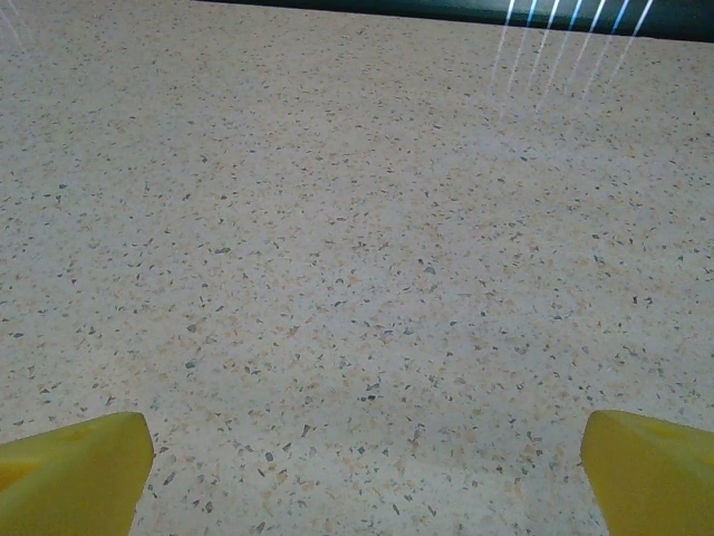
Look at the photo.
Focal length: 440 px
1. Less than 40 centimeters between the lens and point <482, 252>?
Yes.
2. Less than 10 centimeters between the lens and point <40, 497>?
Yes.
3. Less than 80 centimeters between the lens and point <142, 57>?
Yes.
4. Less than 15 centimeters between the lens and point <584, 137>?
No.
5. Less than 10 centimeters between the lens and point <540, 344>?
No.
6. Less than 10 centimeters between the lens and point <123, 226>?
No.
